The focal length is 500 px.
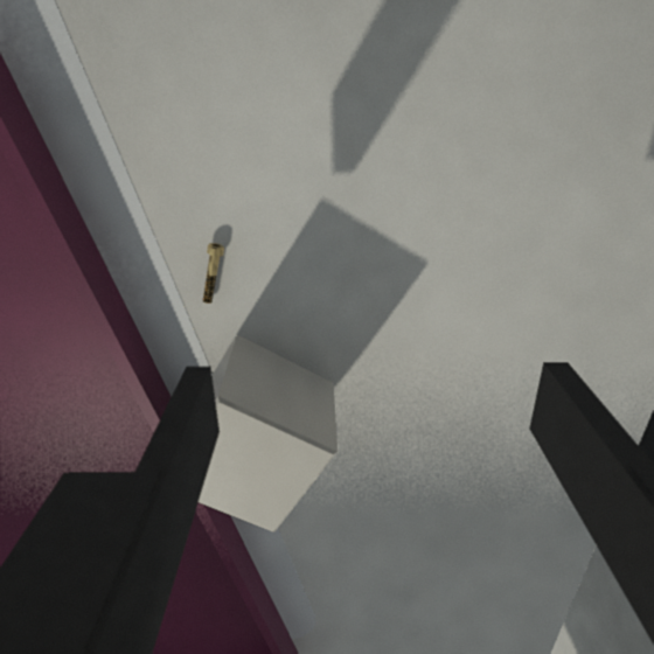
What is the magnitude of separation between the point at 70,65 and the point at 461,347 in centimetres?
13.1

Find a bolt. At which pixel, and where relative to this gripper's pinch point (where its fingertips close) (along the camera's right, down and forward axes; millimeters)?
[211, 270], offset (-43, -32, 27)

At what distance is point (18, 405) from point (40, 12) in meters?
0.113

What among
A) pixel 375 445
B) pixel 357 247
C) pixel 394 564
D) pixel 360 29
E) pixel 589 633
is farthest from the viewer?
pixel 589 633

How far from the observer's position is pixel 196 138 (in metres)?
0.128

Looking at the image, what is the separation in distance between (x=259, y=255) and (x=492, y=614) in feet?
0.625

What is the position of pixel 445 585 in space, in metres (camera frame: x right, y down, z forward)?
(0.050, 0.109, 0.210)

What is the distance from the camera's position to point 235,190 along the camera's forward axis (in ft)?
0.440

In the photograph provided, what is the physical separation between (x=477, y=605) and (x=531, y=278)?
0.152 m

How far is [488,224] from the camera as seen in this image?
0.459 feet

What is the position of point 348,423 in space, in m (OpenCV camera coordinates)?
(0.007, 0.033, 0.170)

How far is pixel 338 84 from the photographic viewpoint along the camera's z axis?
0.404 feet

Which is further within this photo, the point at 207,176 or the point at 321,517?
the point at 321,517

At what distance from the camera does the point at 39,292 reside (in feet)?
0.468

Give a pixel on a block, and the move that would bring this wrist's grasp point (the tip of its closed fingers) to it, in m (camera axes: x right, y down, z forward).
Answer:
(268,435), offset (-0.026, 0.012, 0.014)

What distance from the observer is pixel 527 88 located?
0.408 feet

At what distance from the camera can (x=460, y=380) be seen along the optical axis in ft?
0.536

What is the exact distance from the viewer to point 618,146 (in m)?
0.131

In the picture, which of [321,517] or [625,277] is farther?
[321,517]
